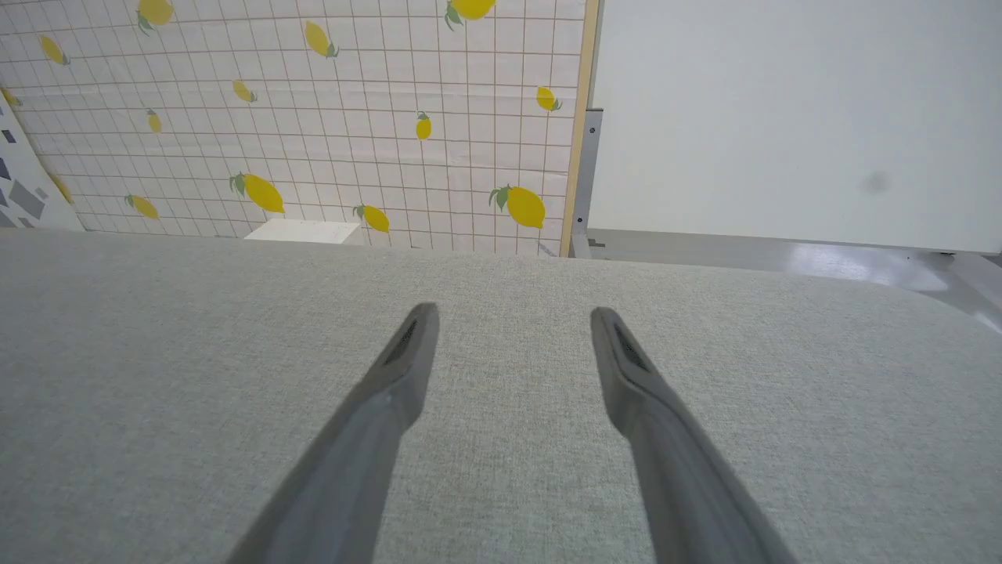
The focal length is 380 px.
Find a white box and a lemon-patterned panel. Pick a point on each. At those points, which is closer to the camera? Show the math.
White box: pixel (301, 229), depth ≈ 84.0 cm
Lemon-patterned panel: pixel (313, 117), depth ≈ 73.7 cm
Comparison: 73.7 < 84.0
Answer: lemon-patterned panel
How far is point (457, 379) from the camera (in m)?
0.20
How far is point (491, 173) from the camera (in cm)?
76.0
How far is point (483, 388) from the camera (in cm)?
19.0
